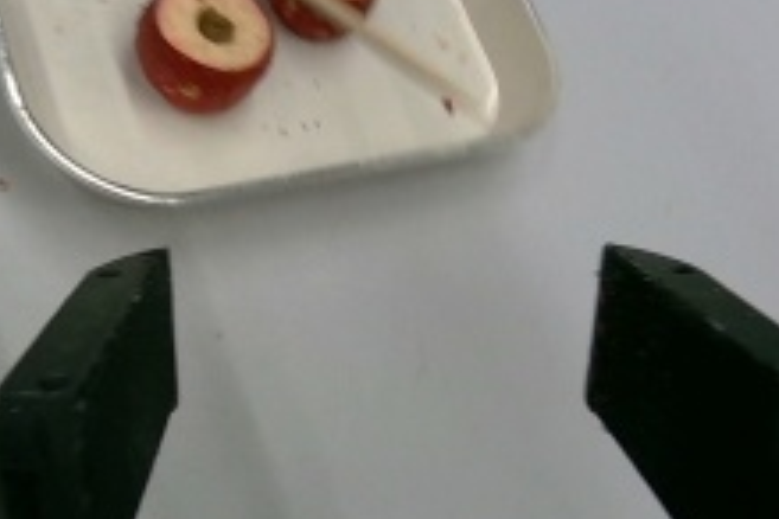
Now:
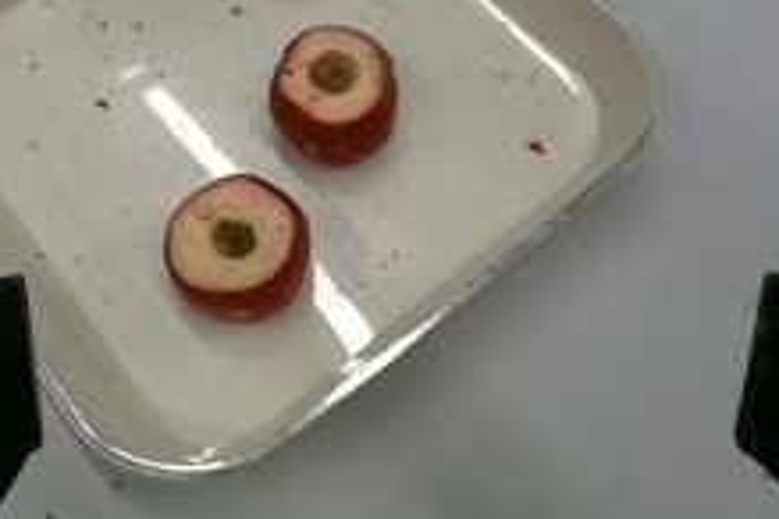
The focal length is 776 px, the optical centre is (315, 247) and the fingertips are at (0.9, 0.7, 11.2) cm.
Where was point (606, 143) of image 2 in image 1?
[499, 127]
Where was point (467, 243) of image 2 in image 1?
[375, 144]
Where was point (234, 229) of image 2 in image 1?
[215, 20]
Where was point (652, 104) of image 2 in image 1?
[545, 112]
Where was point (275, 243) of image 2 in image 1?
[249, 46]
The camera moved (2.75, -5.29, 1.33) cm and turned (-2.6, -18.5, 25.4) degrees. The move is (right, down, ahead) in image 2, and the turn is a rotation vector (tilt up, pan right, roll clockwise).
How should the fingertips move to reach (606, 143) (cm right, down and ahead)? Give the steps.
Match in image 1: (499, 127)
Lens distortion: small
With the camera's turn undone = (499, 127) rotated by (2.6, 18.5, -25.4) degrees = (698, -63)
Shift in y = -63 − 143 = -206 px
Pixels from centre = -63 − 247 = -310 px
Depth = (focal length × move down − pixels from centre × move ahead) / shift = (776 × (-5.29) − (-310) × 1.33) / (-206) = (-4105.04 − (-412.3)) / (-206) = -3692.74 / (-206) = 17.9 cm
Right of the camera = (x − centre x) × depth / focal length = (606 − 315) × 17.9 / 776 = 6.7 cm
Down from the camera = (y − centre y) × depth / focal length = (143 − 247) × 17.9 / 776 = -2.4 cm
Offset = (right, down, depth) − fingertips = (6.7, -2.4, 17.9) − (0.9, 0.7, 11.2) = (5.8, -3.1, 6.7) cm
Would closing now pinch that exact spot? no
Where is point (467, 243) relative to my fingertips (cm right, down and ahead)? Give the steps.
Match in image 1: (375, 144)
Lens distortion: small
With the camera's turn undone = (375, 144) rotated by (2.6, 18.5, -25.4) degrees = (571, 25)
Shift in y = 25 − 243 = -218 px
Pixels from centre = 25 − 247 = -222 px
Depth = (focal length × move down − pixels from centre × move ahead) / shift = (776 × (-5.29) − (-222) × 1.33) / (-218) = (-4105.04 − (-295.26)) / (-218) = -3809.78 / (-218) = 17.5 cm
Right of the camera = (x − centre x) × depth / focal length = (467 − 315) × 17.5 / 776 = 3.4 cm
Down from the camera = (y − centre y) × depth / focal length = (243 − 247) × 17.5 / 776 = -0.1 cm
Offset = (right, down, depth) − fingertips = (3.4, -0.1, 17.5) − (0.9, 0.7, 11.2) = (2.5, -0.8, 6.3) cm
Would closing now pinch that exact spot? no
